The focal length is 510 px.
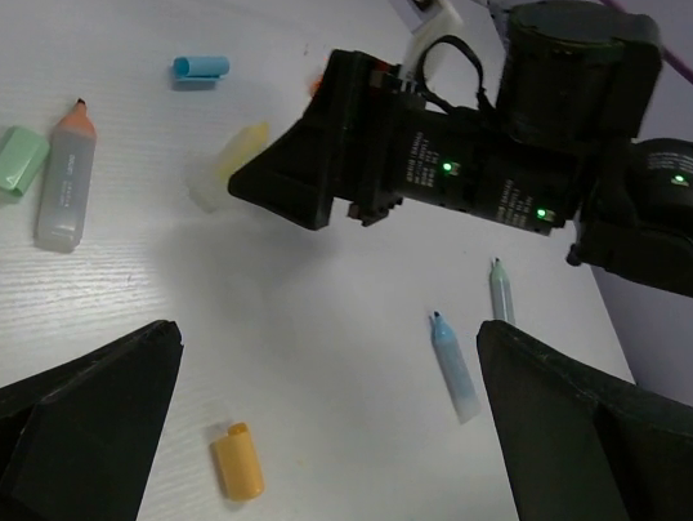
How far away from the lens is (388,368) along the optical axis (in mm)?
429

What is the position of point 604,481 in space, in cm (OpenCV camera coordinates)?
(4.0, 3.4, 7.7)

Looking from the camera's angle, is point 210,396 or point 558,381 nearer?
point 558,381

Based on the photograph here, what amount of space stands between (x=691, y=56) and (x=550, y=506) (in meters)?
0.815

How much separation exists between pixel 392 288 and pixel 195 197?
19.4 centimetres

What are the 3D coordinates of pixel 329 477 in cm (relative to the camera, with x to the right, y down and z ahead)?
(-1.3, 15.6, 35.6)

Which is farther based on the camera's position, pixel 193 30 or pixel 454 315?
pixel 454 315

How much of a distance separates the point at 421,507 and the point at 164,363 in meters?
0.330

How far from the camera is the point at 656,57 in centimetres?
22.4

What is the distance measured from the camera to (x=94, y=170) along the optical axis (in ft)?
1.083

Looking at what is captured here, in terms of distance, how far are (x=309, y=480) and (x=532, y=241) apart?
45.7 cm

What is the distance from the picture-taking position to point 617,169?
0.251 meters

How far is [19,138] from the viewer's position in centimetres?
29.4

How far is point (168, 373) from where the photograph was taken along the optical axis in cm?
14.1

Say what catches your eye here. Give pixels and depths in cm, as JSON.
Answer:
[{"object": "orange-tipped marker", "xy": [61, 177], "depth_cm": 30.5}, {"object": "green cap", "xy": [16, 160], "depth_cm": 28.8}]

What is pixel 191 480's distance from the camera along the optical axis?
298 mm

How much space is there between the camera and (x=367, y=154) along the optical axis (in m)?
0.302
